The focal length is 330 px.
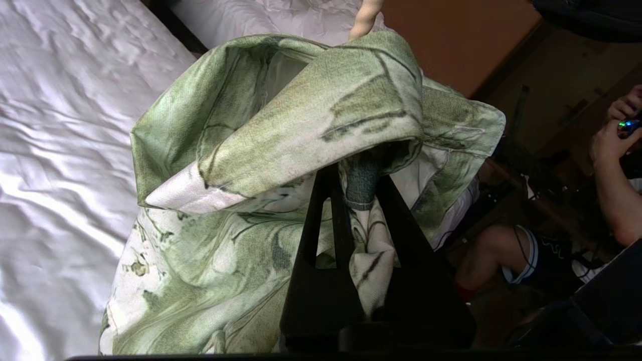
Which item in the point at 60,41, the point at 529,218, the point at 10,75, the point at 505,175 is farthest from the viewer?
the point at 529,218

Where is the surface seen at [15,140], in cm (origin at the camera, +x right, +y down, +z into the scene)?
(-41.5, -5.9, 43.3)

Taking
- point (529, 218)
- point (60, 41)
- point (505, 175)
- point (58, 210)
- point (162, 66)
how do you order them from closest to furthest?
point (58, 210), point (60, 41), point (162, 66), point (505, 175), point (529, 218)

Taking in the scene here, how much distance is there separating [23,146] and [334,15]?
1.204 m

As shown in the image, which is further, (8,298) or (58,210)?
(58,210)

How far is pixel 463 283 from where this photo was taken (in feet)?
4.212

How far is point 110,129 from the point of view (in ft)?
1.750

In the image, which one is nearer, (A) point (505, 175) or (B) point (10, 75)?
(B) point (10, 75)

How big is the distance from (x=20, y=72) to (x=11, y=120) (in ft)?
0.412

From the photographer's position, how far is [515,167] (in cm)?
99.1

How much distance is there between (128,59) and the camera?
0.694m

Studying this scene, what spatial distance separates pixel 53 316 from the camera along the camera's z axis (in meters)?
0.325

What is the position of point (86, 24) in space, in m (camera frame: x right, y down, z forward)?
(-0.517, -0.352, 0.702)

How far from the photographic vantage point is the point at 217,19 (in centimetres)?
146.3

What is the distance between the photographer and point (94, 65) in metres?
0.625

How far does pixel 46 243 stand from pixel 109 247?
62mm

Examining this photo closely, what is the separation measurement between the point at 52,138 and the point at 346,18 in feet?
3.765

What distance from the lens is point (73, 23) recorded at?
68.3cm

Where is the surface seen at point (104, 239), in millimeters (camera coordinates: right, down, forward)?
(-276, 71, 406)

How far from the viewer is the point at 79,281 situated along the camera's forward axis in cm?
35.9

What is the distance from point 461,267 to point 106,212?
1238 mm

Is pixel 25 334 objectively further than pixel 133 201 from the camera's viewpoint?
No

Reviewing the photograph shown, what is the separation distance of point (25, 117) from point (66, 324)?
33.3 centimetres
